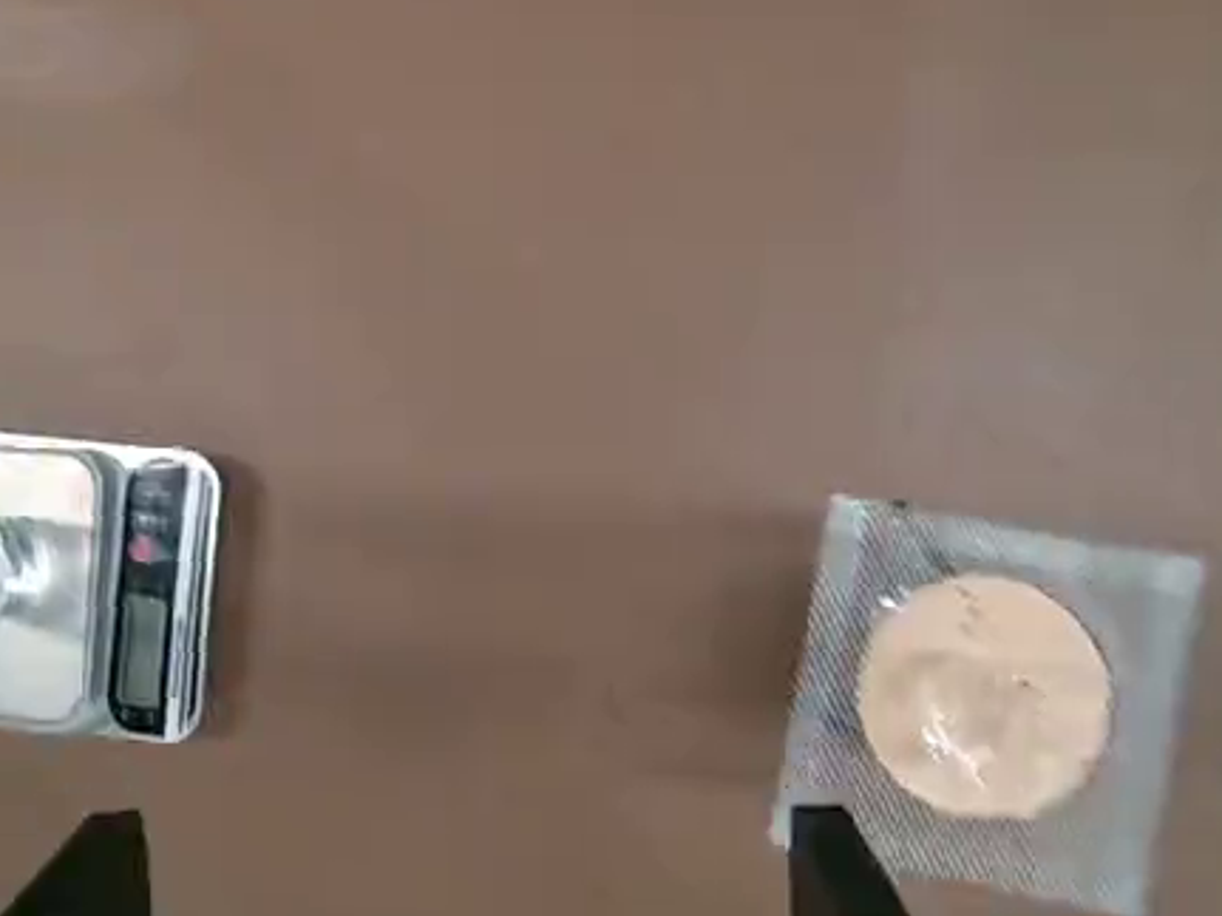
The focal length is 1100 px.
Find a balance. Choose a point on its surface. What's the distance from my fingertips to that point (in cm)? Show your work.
Where the fingertips would meet: at (479, 814), depth ≈ 15.6 cm
Balance: at (29, 574), depth ≈ 55.3 cm
Forward = object depth - fingertip depth = 55.3 - 15.6 = 39.7 cm
Right of the fingertips ≈ -24.9 cm
Down from the fingertips ≈ 1.8 cm
Straight-line distance = √(forward² + right² + down²) = √(39.7² + (-24.9)² + 1.8²) = 46.9 cm
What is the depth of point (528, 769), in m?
0.54
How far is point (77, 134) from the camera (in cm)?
59.1
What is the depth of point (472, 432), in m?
0.55
